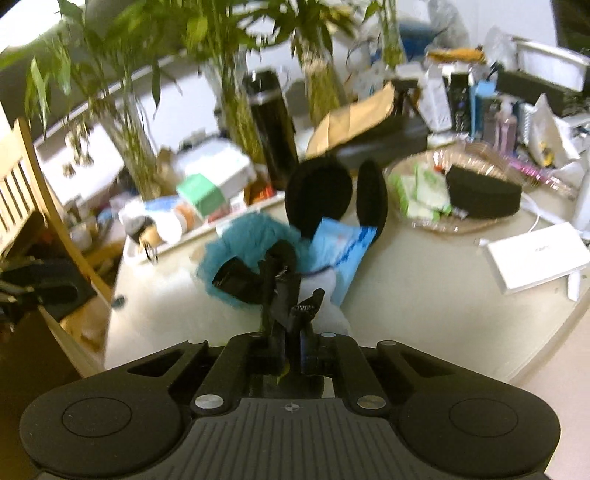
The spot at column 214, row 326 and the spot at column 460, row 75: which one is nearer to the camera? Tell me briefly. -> The spot at column 214, row 326, I think.
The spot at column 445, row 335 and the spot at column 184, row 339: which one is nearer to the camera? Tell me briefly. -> The spot at column 445, row 335, I think.
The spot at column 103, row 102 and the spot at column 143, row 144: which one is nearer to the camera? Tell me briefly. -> The spot at column 103, row 102, I think.
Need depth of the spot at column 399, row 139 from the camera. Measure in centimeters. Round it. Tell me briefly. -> About 46 centimetres.
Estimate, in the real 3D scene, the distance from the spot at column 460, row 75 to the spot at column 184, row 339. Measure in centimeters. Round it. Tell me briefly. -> My estimate is 76 centimetres.
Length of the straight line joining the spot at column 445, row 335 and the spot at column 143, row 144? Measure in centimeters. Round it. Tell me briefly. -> They're about 68 centimetres apart.
